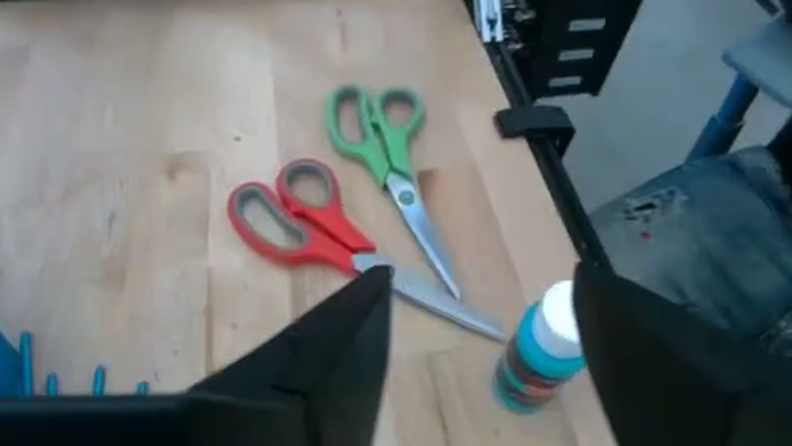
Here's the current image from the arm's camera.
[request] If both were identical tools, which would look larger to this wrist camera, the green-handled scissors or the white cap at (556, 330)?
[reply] The white cap.
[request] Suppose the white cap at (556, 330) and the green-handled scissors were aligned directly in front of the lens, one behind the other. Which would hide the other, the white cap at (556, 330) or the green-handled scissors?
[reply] The white cap.
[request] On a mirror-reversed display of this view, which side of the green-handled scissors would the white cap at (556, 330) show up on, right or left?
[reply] Left.
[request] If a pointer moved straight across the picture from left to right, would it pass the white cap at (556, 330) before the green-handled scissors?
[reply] No.
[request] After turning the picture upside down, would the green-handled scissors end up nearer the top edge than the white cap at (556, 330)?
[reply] No.
